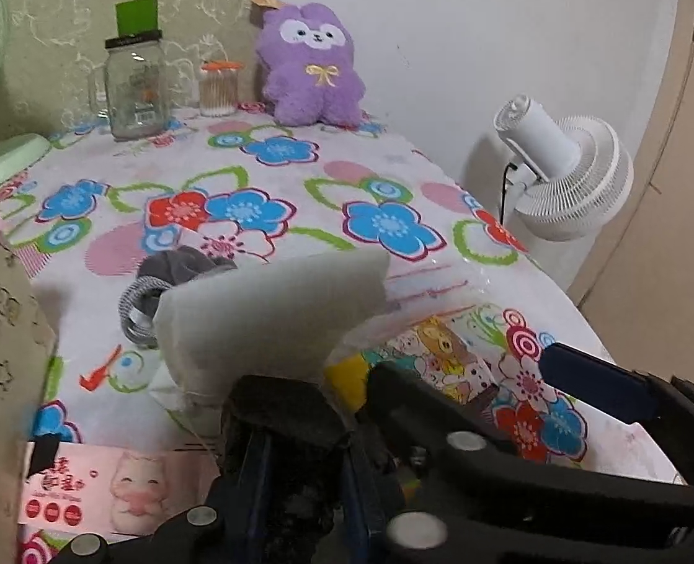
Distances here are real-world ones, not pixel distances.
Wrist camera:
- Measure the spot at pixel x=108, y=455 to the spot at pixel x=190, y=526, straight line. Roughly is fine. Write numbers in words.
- nine centimetres
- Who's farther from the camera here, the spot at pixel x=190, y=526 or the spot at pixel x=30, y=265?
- the spot at pixel x=30, y=265
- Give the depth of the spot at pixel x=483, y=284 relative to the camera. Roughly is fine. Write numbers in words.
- twenty-six centimetres
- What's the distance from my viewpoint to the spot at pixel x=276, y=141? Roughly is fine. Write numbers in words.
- forty-two centimetres
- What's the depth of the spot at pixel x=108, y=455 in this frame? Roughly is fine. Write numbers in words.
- twelve centimetres
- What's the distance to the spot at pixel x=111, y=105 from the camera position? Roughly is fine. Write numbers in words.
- thirty-seven centimetres
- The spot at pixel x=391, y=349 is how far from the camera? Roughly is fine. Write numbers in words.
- seventeen centimetres
